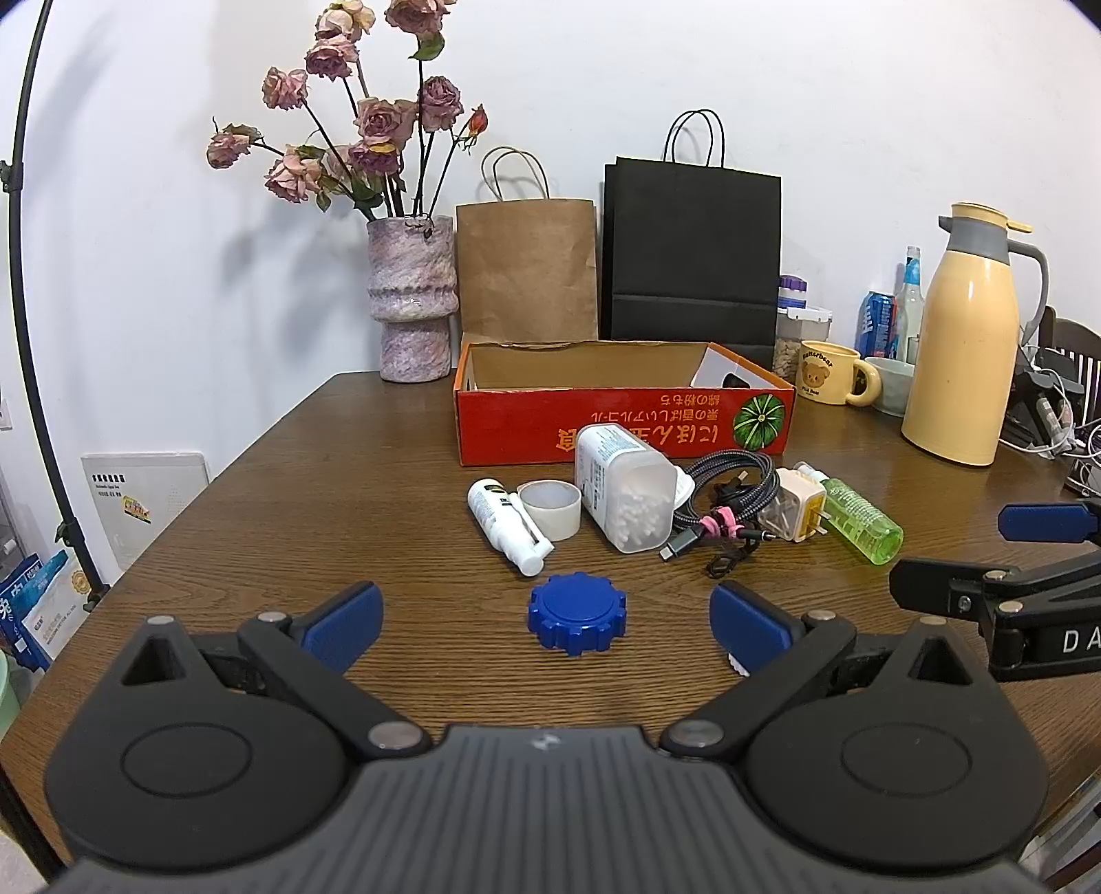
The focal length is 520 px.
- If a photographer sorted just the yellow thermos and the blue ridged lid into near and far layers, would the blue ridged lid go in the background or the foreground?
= the foreground
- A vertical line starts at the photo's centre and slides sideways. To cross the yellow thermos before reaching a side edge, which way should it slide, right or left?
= right
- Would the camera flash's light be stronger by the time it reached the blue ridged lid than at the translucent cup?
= yes
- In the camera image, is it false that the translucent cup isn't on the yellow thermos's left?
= yes
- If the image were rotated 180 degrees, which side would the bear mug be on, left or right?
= left
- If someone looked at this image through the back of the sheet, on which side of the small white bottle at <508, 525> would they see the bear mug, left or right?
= left
